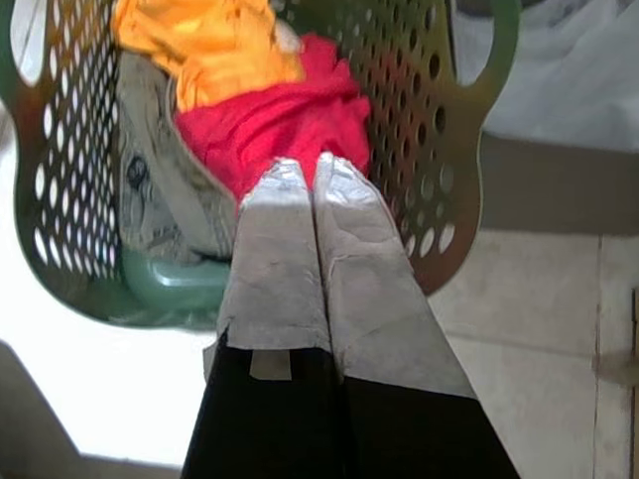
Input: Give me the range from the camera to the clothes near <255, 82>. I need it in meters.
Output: It's 0.565 m away.
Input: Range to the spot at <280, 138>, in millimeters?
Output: The depth is 537 mm.
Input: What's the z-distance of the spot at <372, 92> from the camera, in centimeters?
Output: The depth is 58.8 cm.
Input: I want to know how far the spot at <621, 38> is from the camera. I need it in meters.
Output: It's roughly 0.592 m from the lens.
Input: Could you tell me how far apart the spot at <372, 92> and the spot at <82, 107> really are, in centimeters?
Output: Roughly 25.8 cm.
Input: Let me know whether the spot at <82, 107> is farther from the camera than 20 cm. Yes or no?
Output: yes
